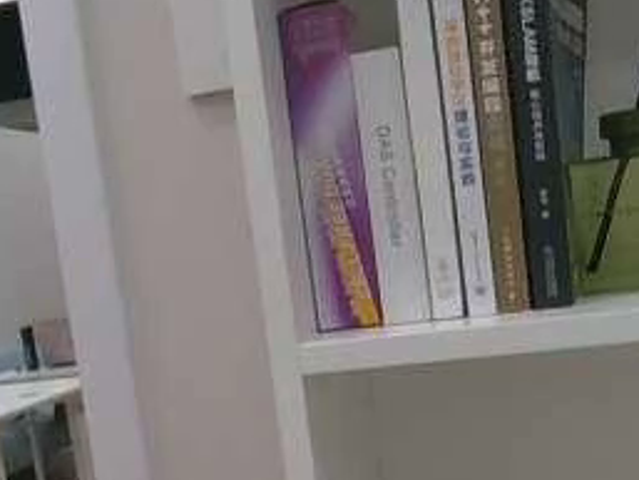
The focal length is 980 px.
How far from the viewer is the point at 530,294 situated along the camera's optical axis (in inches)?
23.90

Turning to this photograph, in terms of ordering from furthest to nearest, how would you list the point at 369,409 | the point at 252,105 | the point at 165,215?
the point at 165,215
the point at 369,409
the point at 252,105

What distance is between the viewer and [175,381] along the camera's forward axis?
860 millimetres

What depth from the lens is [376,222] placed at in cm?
62.7

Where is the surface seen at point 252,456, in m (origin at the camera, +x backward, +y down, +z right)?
(-0.846, 0.192, -0.060)

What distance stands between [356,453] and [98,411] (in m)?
0.272

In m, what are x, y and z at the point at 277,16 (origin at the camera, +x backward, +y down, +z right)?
(-0.639, -0.137, -0.027)

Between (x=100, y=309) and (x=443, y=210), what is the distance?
1.235 feet

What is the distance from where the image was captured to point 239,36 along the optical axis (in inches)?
22.81

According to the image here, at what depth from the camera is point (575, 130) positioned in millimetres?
706

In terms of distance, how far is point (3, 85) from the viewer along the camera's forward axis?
249.64 inches

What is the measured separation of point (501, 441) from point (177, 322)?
0.975 ft

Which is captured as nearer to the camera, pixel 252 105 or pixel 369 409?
pixel 252 105

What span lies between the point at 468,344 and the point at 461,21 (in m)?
0.195

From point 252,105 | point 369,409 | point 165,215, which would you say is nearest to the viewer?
point 252,105

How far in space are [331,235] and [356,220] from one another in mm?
18

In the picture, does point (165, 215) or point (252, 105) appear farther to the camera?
point (165, 215)

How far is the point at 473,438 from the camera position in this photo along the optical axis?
0.801 meters

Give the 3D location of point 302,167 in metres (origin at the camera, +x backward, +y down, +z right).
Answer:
(-0.638, -0.044, -0.012)

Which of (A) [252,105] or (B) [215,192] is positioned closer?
(A) [252,105]

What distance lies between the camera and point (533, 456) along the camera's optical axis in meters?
0.792

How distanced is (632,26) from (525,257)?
0.859ft

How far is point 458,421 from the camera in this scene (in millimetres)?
803
